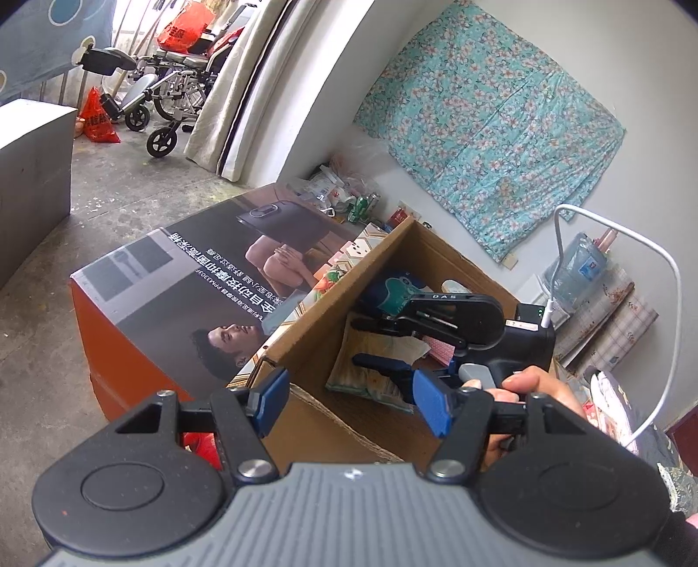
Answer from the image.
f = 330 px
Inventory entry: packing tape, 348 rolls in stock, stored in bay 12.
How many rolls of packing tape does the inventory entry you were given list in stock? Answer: The entry lists 348 rolls of packing tape in stock.
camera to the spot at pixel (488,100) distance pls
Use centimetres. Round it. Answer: 143 cm
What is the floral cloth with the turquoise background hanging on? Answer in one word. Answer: Wall
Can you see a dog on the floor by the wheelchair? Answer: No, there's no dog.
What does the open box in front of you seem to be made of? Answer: It seems to be made of brown corrugated cardboard.
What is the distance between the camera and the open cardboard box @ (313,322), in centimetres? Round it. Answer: 23 cm
